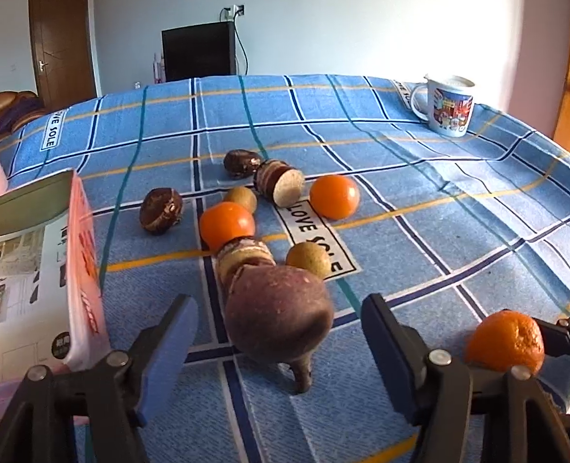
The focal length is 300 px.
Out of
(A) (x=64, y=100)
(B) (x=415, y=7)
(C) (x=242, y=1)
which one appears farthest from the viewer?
(A) (x=64, y=100)

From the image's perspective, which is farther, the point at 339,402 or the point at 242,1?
the point at 242,1

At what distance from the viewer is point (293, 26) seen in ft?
4.18

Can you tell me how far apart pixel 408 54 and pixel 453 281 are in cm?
122.1

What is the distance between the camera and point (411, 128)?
1.449 feet

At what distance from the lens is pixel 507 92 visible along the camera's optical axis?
84.1 cm

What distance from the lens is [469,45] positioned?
840 millimetres

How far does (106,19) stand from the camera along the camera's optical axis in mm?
2469

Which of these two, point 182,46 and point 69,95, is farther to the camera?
point 69,95

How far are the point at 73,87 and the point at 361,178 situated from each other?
14.640 ft

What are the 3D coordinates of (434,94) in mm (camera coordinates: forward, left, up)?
(415, -250, 226)

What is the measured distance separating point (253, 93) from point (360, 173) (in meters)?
0.24

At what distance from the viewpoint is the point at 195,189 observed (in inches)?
10.40

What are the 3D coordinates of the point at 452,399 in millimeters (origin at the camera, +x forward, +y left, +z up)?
(56, -41, -42)

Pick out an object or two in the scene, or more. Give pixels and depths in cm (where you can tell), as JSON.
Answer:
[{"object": "blue checked tablecloth", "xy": [459, 206], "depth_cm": 25.1}, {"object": "printed mug", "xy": [449, 104], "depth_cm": 40.1}, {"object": "purple sweet potato", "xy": [278, 318], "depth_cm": 11.2}, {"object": "open pink tin box", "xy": [10, 294]}]

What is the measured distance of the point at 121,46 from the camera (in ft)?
8.14

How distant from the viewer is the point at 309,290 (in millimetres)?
118

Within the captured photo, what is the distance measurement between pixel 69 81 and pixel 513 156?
4585mm
